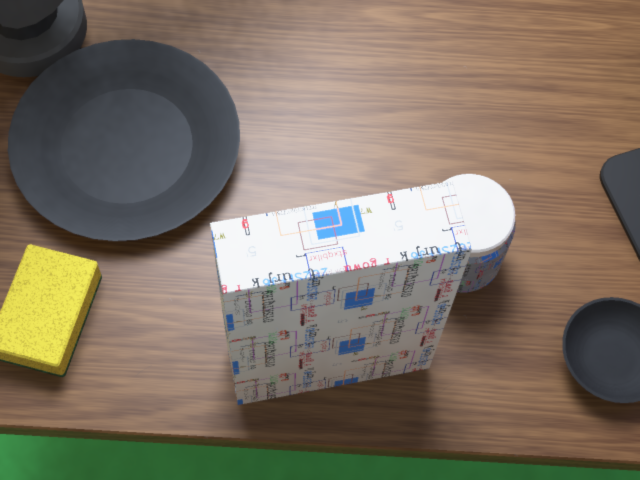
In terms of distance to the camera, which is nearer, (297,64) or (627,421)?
(627,421)

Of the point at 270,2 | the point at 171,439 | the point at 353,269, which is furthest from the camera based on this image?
the point at 270,2

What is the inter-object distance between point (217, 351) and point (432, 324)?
233 mm

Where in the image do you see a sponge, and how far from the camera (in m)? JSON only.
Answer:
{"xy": [47, 309], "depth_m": 1.093}

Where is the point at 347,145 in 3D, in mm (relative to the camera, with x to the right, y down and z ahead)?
(29, -100, 1216)

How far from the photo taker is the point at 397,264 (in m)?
0.86

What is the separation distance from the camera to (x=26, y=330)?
1083 millimetres

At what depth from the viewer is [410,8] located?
1.29 metres

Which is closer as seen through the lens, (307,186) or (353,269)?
(353,269)

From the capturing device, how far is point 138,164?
1.20 m

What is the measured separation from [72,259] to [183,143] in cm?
18.0

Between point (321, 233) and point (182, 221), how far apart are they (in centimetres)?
32.1

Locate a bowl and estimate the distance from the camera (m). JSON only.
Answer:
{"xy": [605, 348], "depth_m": 1.125}

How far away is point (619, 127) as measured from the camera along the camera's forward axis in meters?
1.23

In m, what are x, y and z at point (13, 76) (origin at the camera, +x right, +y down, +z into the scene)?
(-0.329, -0.175, 1.236)

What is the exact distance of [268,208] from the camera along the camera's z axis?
3.880ft

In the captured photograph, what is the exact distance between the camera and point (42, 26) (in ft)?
3.98

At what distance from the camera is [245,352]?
96.4 centimetres

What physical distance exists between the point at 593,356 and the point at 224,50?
510 millimetres
